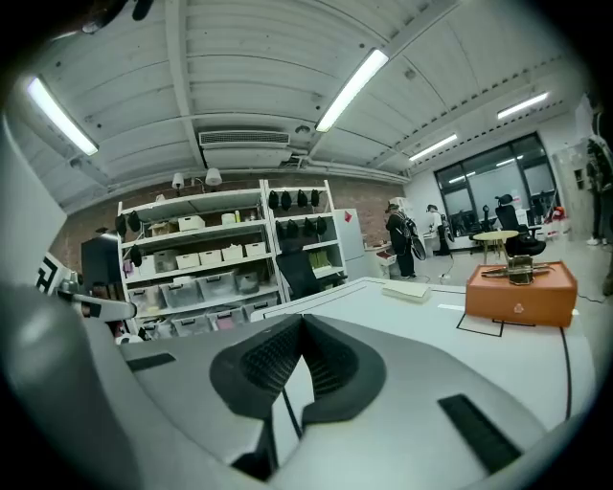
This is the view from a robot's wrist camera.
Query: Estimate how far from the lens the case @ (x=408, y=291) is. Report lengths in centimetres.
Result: Roughly 37.2 cm
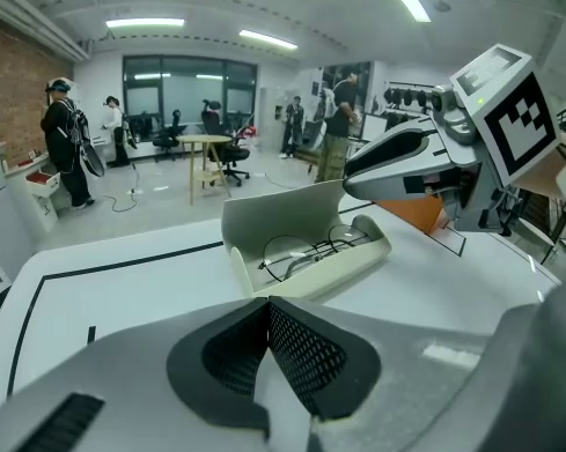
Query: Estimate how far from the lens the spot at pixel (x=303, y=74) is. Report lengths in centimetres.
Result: Roughly 423.4 cm
